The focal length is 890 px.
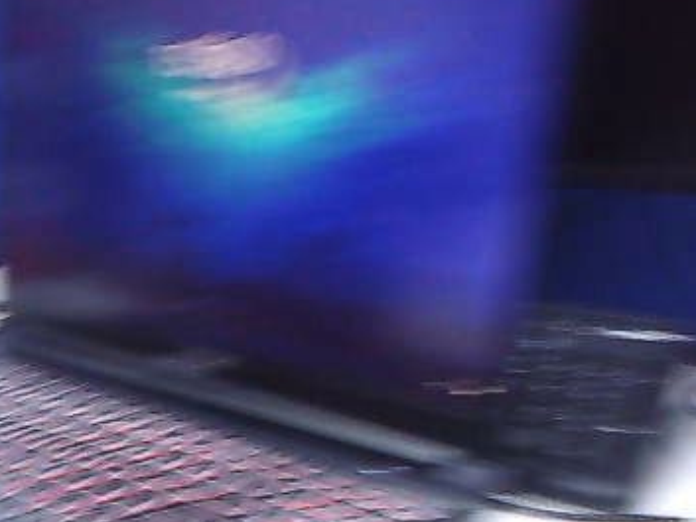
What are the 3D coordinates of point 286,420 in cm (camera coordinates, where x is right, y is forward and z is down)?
(-3.1, 45.7, 8.2)

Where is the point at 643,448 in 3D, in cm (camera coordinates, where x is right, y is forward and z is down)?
(14.5, 44.8, 9.2)

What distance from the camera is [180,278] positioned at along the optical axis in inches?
19.03

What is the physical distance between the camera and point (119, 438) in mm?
442

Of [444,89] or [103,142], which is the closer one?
[444,89]

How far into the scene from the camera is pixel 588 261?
2.248 feet

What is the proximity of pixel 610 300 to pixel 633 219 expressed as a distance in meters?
0.06

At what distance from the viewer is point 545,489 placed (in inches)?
17.26

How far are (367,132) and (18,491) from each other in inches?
8.92

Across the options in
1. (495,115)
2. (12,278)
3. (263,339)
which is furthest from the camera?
(12,278)

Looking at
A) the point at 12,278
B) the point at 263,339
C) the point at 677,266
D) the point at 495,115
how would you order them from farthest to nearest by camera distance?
the point at 677,266
the point at 12,278
the point at 263,339
the point at 495,115

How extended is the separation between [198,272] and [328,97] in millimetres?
121

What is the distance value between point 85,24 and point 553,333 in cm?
31.8

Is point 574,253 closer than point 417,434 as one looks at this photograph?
No

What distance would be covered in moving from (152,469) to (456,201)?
7.34 inches

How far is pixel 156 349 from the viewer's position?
0.50 meters

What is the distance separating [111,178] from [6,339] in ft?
0.47

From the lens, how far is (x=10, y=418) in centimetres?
46.1

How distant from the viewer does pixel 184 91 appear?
0.47m

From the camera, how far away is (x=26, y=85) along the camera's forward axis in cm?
52.1

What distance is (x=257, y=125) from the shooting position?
0.45m

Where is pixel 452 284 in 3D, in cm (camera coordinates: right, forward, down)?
(4.7, 40.6, 1.1)

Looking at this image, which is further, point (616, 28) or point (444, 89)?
point (616, 28)
